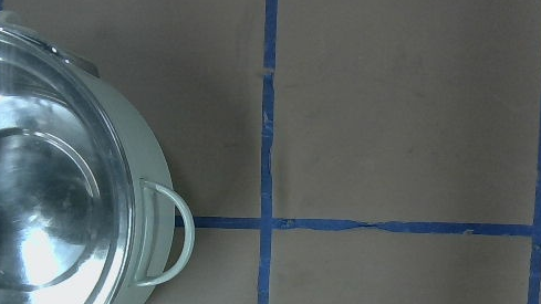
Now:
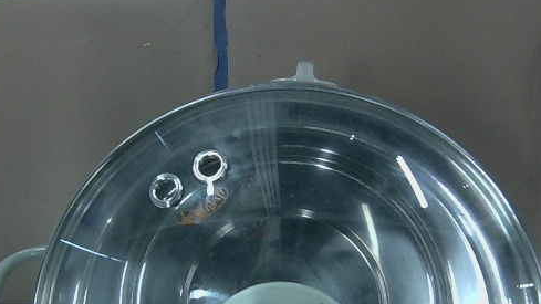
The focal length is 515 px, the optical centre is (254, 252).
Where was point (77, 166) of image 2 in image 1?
out of view
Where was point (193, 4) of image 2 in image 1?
out of view
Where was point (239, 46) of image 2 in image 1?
[13, 4]
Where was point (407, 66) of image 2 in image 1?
[143, 26]
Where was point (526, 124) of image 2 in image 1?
[234, 76]
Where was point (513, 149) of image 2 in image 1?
[224, 96]
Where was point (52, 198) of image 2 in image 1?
out of view
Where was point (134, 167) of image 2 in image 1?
out of view
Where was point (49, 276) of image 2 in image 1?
out of view
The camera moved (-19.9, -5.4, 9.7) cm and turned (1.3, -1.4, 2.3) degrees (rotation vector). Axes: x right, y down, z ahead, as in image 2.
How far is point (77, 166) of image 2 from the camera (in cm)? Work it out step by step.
Match in image 1: out of view, so can't triangulate
Estimated depth ~ 38.0 cm
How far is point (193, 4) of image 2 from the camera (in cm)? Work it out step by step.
Match in image 1: out of view, so can't triangulate
Estimated depth ~ 36.7 cm
